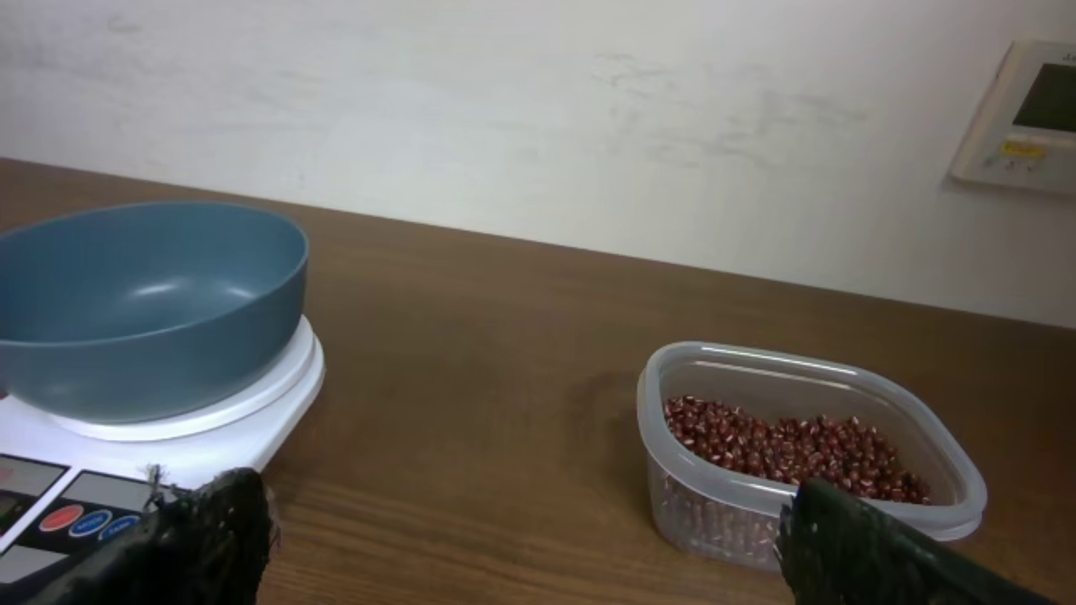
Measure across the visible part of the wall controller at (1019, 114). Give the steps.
True size ≈ 12.8 cm
Endpoints: (1013, 185), (1026, 41)
Size in pixels = √((1026 − 1013)² + (185 − 41)²) = 145 px
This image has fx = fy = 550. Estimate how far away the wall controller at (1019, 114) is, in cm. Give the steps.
Depth = focal length × true size / size in pixels = 550 × 12.8 / 145 = 48.6 cm
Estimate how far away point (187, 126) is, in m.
0.627
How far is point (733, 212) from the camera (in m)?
0.586
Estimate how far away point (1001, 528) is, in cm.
33.0
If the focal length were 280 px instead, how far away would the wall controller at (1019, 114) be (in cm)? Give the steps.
Depth = focal length × true size / size in pixels = 280 × 12.8 / 145 = 24.7 cm
